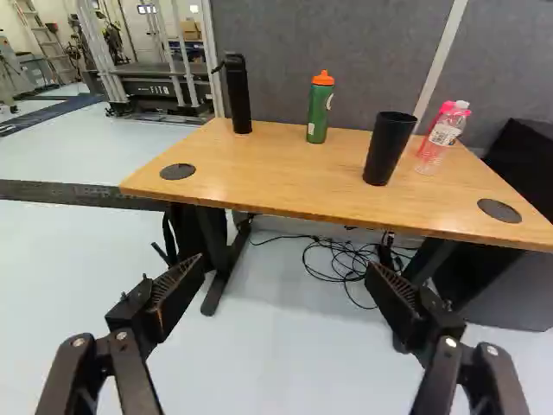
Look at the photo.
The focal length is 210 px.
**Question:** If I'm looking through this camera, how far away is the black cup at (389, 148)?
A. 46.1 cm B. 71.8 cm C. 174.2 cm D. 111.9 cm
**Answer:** A.

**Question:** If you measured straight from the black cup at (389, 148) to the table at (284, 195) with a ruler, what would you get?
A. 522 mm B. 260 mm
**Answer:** B.

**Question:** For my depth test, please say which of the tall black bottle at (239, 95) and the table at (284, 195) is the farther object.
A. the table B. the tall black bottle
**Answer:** B.

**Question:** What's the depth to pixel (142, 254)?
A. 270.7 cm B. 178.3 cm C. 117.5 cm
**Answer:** C.

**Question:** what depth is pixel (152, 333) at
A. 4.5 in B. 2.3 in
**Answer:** A.

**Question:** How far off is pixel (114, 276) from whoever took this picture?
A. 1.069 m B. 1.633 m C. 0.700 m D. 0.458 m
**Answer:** A.

